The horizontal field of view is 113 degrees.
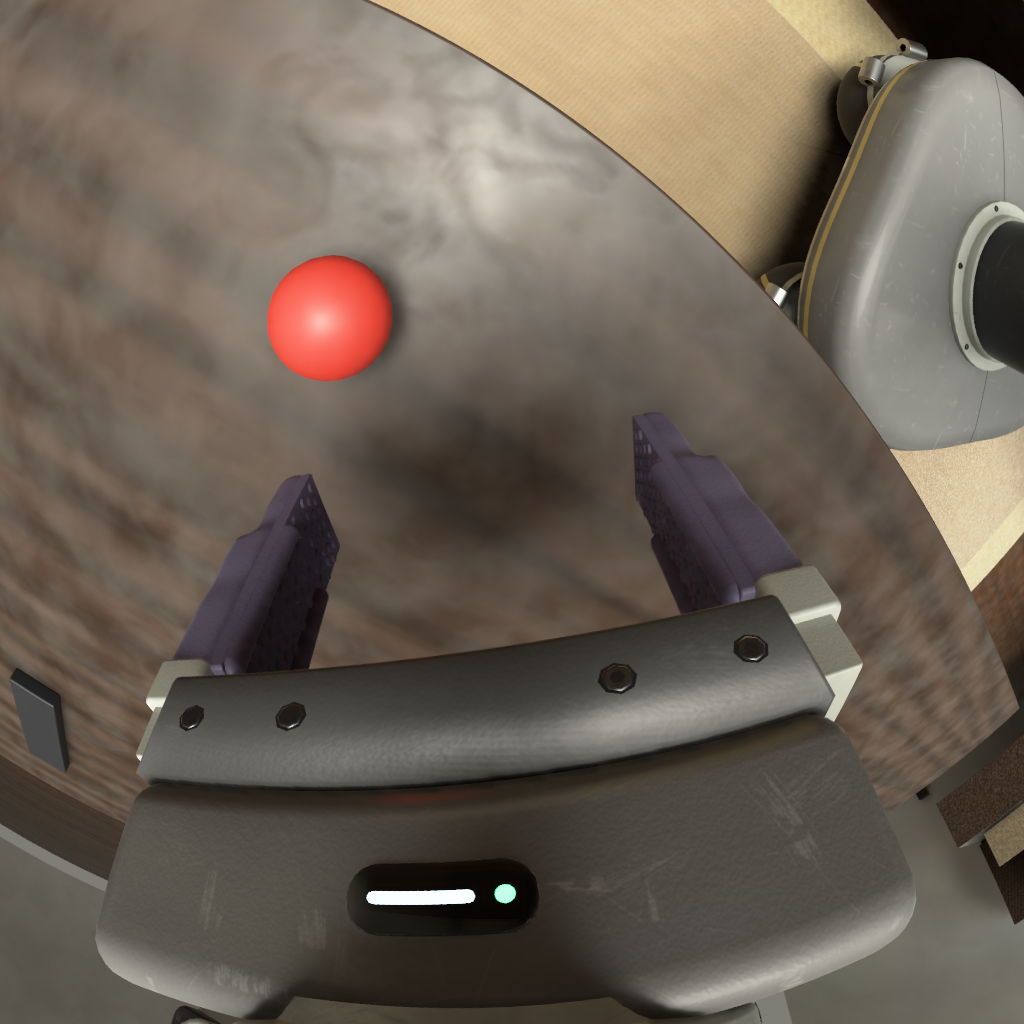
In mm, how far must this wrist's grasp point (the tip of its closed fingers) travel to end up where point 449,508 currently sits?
80

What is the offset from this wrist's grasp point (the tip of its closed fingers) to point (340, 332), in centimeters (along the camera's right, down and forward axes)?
(-4.1, -4.6, -0.7)

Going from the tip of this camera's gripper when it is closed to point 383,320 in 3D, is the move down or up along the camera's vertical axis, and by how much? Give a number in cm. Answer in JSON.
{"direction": "up", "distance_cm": 5.3}

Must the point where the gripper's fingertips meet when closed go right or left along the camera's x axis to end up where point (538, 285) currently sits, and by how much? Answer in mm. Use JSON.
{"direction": "right", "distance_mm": 21}

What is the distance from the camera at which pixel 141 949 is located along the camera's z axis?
1.27 inches

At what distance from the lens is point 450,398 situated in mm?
202

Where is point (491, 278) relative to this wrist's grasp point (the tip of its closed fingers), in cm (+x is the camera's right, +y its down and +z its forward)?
(0.3, -7.7, 2.4)

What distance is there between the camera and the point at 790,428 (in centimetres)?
21.9

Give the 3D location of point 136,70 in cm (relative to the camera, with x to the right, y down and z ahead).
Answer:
(-14.5, -17.1, 10.9)

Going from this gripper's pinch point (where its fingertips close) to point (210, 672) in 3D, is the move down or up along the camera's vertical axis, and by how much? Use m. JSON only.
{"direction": "down", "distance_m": 0.039}

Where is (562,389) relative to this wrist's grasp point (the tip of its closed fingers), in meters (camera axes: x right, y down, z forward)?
(0.031, -0.041, 0.051)

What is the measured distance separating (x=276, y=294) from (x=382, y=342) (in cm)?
3.9

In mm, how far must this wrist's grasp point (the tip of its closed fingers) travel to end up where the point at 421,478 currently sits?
74

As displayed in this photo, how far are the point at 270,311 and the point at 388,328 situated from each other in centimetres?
4.0

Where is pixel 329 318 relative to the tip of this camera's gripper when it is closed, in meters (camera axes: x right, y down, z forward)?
(-0.044, -0.050, -0.011)

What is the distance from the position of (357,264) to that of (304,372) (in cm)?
3.9

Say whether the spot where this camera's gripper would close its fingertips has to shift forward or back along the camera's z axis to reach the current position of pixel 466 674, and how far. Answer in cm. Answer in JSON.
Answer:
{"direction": "back", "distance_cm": 8.8}

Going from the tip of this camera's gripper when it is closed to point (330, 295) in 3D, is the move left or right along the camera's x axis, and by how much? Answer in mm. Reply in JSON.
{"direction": "left", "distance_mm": 44}

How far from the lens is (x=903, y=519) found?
25.8cm

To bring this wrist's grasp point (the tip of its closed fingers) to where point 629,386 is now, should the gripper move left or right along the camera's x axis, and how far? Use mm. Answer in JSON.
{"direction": "right", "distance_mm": 59}
